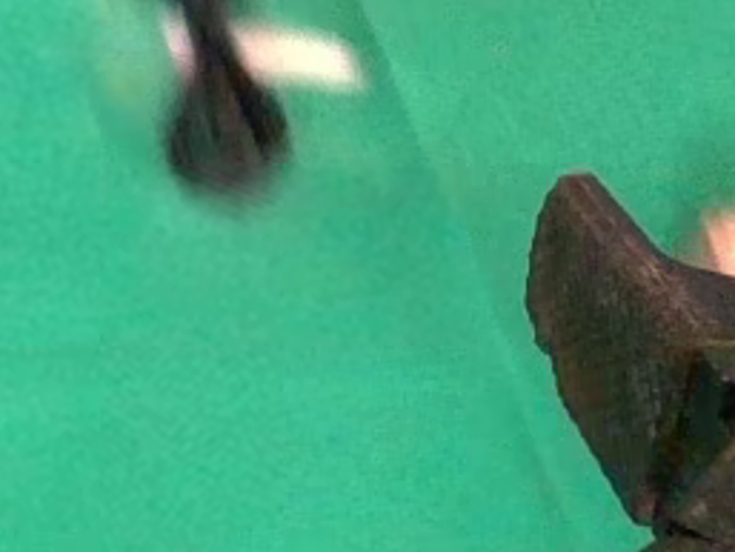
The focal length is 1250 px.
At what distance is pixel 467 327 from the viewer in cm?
58.3

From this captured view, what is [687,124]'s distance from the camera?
70.6 cm

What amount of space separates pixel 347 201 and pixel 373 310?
62 millimetres

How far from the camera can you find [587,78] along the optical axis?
0.71 metres

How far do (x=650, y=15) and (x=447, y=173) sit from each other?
196mm

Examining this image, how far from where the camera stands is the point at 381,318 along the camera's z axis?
1.881ft

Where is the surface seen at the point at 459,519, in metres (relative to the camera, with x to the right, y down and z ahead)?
(0.031, 0.093, 0.523)

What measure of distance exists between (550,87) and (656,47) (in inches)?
3.14

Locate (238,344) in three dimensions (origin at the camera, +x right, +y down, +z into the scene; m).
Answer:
(-0.056, 0.029, 0.544)

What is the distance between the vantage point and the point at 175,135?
0.60m

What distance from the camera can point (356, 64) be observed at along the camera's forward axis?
0.67m

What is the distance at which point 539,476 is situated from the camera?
1.788ft

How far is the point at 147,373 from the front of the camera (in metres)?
0.52

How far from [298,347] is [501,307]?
98 mm

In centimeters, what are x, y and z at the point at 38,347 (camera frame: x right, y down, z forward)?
(-13.7, 3.1, 51.5)

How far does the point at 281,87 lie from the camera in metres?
0.65
